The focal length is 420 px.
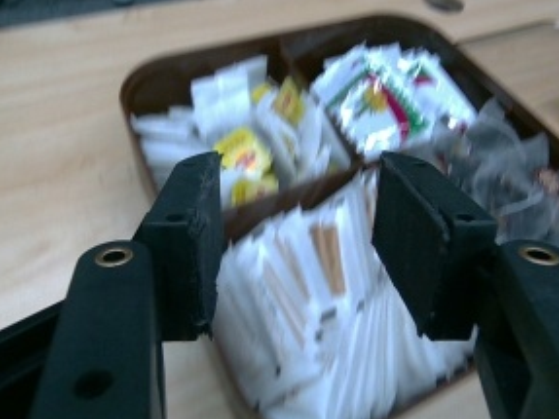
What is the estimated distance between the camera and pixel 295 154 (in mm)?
275

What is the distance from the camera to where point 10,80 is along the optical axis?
1.124ft

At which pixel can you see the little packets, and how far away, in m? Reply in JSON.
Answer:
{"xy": [374, 92], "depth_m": 0.306}

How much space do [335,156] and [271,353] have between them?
0.445ft

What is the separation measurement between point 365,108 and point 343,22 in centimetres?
8.2

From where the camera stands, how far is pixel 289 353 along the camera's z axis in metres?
0.20

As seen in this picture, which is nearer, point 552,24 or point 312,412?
point 312,412

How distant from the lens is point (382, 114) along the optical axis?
0.979 ft

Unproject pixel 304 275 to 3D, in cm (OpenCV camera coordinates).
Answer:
(1.3, 3.5, 22.3)

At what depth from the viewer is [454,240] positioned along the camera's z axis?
0.253 ft

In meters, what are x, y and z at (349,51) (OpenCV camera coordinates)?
(0.059, -0.133, 0.355)

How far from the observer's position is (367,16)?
34.1 cm

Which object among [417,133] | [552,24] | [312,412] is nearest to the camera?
[312,412]

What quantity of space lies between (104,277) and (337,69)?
1.006 ft

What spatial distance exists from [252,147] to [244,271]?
0.09 meters

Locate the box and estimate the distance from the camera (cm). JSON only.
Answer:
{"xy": [150, 84], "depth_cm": 29.3}

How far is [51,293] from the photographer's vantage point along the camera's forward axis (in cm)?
24.5

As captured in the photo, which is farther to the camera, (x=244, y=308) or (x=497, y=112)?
(x=497, y=112)

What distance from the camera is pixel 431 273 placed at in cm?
8.3
